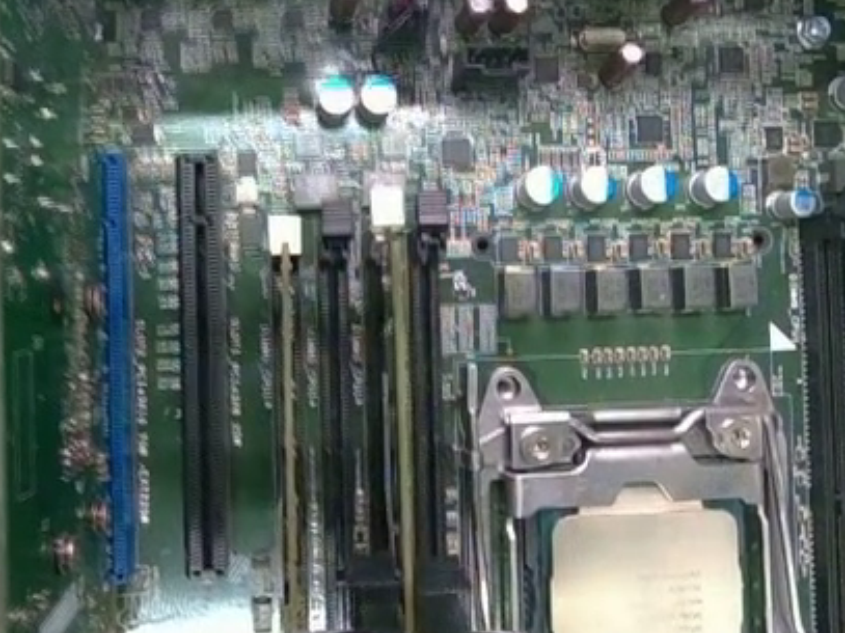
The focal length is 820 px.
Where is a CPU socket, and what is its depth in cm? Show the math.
Position in the image: (636, 515)
Opposite edges: (469, 540), (793, 532)
Size in the image = √((793 - 469)² + (540 - 532)²) = 324 px
Real size ≈ 7.4 cm
Depth = focal length · real size / size in the image = 820 · 7.4 / 324 = 18.7 cm
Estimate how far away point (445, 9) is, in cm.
18.7
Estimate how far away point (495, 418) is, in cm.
18.5
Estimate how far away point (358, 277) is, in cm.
18.2
